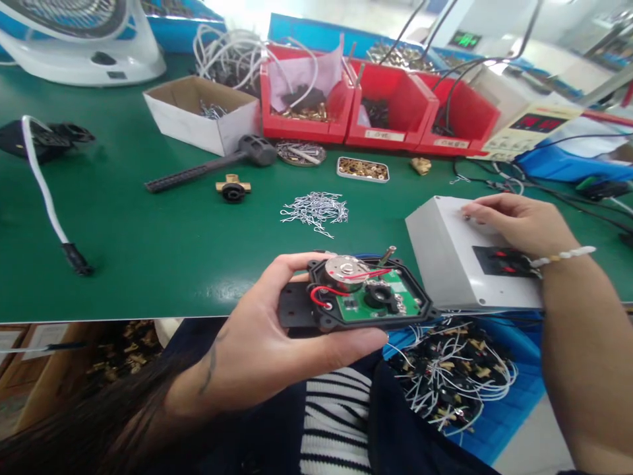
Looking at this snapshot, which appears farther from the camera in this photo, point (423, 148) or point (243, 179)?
point (423, 148)

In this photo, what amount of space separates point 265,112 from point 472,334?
115.6cm

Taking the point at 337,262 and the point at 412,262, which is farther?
the point at 412,262

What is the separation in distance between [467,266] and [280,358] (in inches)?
9.66

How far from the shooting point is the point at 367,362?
0.336 metres

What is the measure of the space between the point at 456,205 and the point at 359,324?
29.2 centimetres

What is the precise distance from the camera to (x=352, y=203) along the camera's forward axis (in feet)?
1.218

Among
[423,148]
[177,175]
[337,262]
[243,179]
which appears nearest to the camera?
[337,262]

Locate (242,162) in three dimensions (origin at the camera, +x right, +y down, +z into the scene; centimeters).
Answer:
(-13.0, -17.3, 36.8)

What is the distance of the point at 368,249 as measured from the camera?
1.052 feet

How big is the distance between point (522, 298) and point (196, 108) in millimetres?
644

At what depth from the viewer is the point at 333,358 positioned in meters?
0.093

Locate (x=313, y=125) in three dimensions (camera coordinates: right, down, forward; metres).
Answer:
(-0.008, -0.274, 0.402)

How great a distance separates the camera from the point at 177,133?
362 mm

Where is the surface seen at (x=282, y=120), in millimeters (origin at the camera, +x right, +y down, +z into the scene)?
(-63, -276, 385)

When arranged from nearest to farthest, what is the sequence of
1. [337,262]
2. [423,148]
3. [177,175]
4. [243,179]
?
1. [337,262]
2. [177,175]
3. [243,179]
4. [423,148]

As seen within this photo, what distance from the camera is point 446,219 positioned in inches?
11.42

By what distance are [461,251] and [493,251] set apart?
0.033 m

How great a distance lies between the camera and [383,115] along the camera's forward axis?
0.555 metres

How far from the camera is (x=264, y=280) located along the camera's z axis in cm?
12.6

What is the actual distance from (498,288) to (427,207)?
0.530ft

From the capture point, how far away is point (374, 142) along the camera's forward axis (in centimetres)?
44.6
